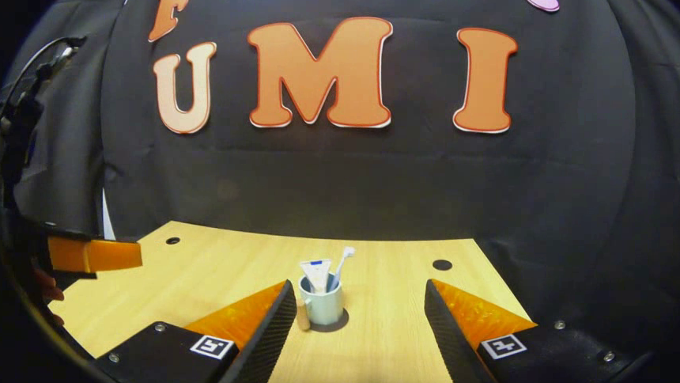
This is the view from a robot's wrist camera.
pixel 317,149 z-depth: 65 centimeters
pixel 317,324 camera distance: 43 centimeters
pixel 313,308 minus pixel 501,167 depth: -18 centimeters
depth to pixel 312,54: 52 centimeters
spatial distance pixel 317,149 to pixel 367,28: 37 centimeters
